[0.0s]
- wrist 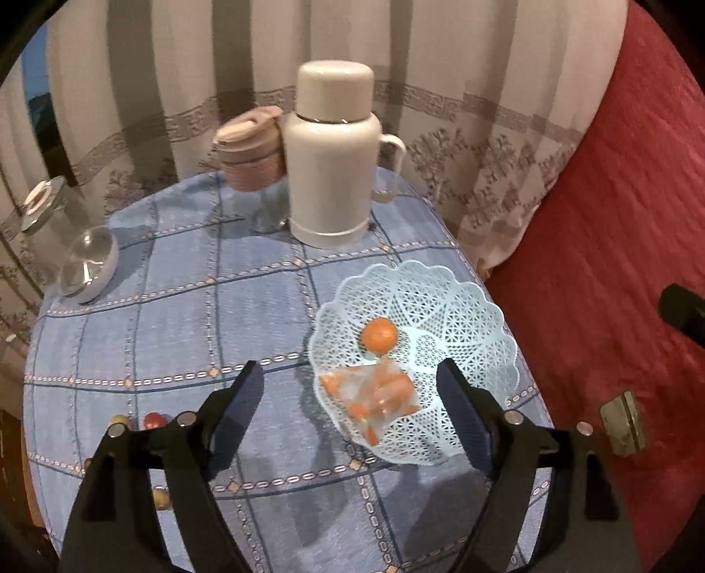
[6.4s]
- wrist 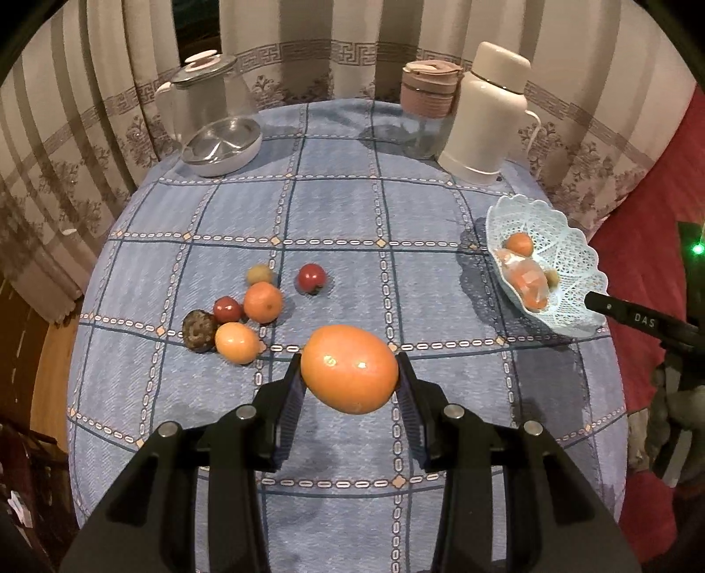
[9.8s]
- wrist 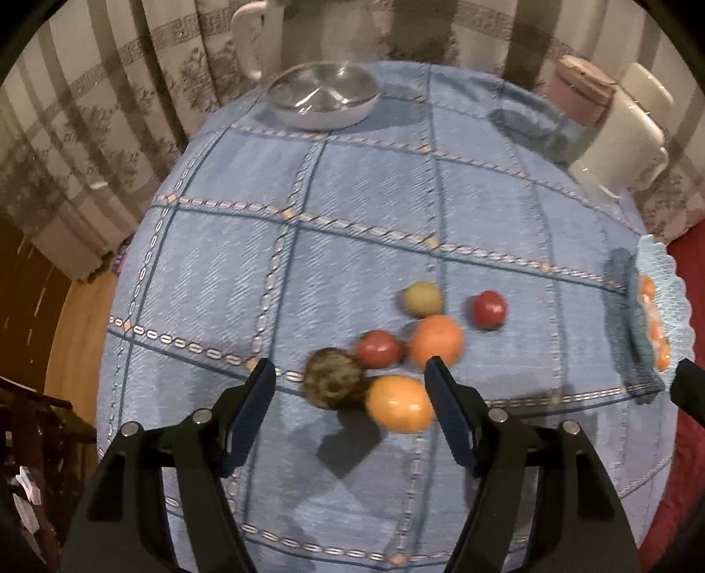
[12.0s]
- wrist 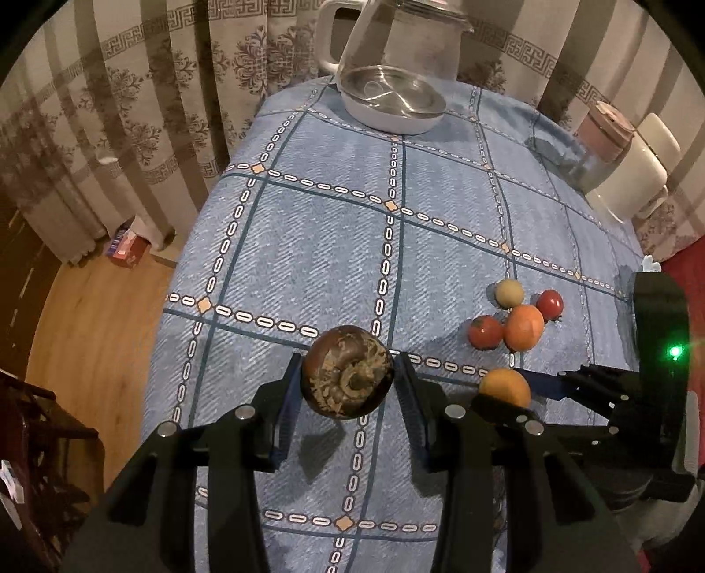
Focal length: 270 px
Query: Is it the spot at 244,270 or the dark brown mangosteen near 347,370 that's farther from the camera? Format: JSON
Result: {"answer": "spot at 244,270"}
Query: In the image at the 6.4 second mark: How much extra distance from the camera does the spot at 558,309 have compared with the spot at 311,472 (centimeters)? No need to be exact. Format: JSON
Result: {"answer_cm": 10}
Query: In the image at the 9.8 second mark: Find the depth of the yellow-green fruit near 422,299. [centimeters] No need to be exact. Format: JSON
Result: {"answer_cm": 19}
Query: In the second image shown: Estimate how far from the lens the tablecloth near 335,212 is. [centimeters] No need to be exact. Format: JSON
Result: {"answer_cm": 34}
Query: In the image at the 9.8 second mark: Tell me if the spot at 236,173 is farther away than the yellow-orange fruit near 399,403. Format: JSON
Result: {"answer": true}
